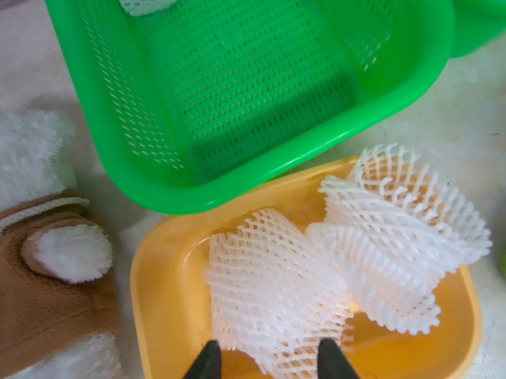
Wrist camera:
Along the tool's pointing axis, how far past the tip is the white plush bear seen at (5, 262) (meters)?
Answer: 0.082 m
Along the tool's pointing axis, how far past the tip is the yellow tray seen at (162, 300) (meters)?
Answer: 0.102 m
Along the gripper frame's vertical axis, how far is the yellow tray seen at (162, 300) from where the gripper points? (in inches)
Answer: down 3.0 in
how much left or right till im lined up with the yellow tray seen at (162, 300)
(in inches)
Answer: left 3.7 in
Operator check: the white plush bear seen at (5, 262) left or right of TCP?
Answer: left
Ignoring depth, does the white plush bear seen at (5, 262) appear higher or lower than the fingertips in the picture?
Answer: higher
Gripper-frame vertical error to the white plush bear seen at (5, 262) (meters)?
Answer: down 0.022 m
